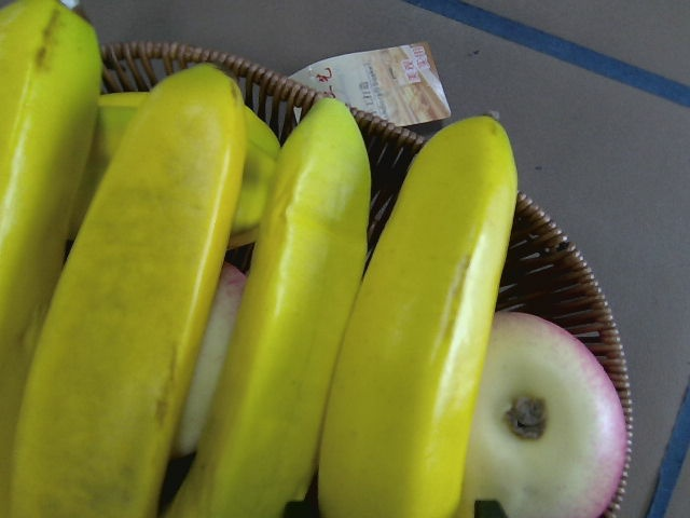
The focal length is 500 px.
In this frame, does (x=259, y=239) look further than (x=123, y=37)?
No

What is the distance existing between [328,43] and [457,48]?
6.4cm

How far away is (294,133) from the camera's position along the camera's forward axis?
0.558 ft

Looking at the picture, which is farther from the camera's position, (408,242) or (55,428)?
(408,242)

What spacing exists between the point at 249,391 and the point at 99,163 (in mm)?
85

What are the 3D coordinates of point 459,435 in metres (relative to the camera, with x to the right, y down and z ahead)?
(0.031, 0.049, 0.136)

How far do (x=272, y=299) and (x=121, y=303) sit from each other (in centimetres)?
3.9

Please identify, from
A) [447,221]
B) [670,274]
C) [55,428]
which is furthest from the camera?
[670,274]

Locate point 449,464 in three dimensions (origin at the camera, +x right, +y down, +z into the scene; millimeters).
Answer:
(28, 56, 134)

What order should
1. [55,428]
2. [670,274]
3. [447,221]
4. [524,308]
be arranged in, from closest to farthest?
[55,428], [447,221], [524,308], [670,274]

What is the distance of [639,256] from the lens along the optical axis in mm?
243

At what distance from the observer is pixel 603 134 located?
244mm

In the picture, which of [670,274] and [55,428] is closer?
[55,428]

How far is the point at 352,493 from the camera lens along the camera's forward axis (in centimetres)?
13.5

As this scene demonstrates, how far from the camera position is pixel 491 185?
14.9 cm

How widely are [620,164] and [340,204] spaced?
0.164 meters

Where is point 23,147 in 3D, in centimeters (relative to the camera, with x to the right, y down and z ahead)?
(-8.5, -2.9, 13.1)

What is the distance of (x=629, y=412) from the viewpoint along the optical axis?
19.5 cm

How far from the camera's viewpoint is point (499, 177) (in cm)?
15.1

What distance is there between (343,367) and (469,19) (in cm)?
19.1

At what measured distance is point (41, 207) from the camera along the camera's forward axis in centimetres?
13.4

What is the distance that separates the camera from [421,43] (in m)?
0.245

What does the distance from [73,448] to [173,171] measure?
7.2 centimetres
